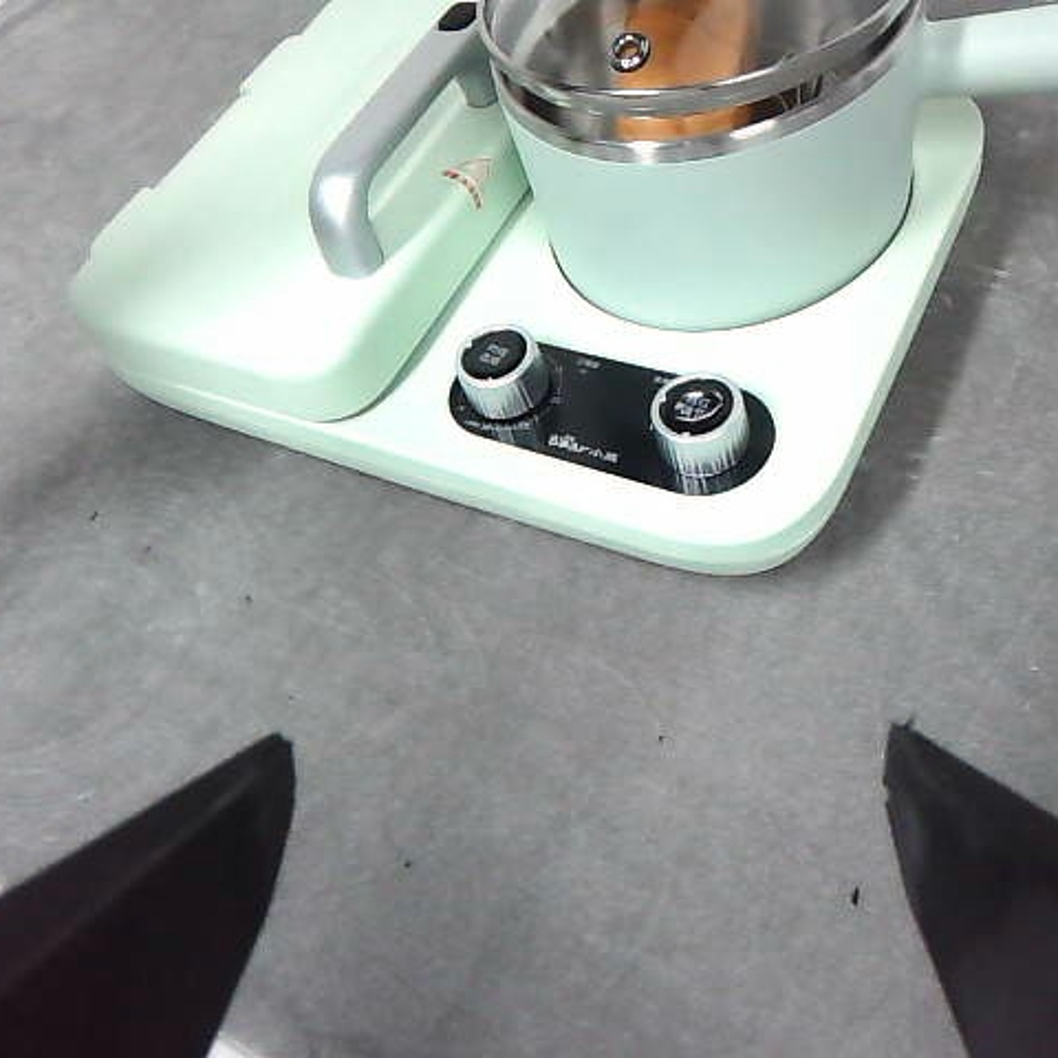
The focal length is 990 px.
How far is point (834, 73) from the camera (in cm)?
31.8
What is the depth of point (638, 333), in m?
0.40
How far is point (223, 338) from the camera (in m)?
0.40
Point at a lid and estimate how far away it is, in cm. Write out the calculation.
Location: (655, 71)
Edges: (494, 57), (856, 57)
Size in the image = 856 - 494 = 362 px
Real size ~ 12.3 cm
Depth = focal length * real size / size in the image = 990 * 12.3 / 362 = 33.6 cm
